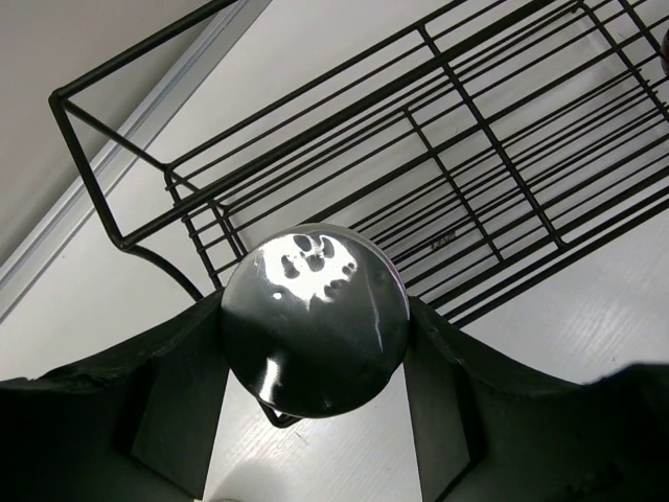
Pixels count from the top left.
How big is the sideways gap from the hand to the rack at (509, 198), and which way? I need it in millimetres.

right 178

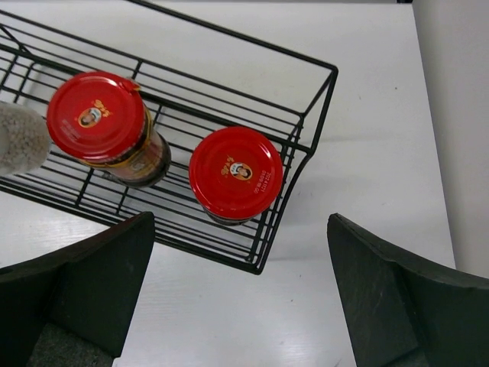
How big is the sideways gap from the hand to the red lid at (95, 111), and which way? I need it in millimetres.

left 102

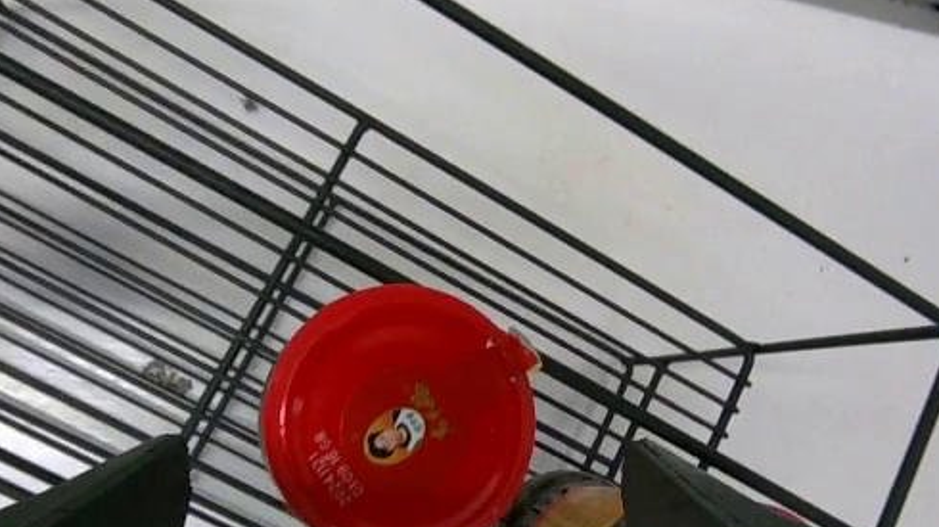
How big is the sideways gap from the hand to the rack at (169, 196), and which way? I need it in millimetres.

left 147

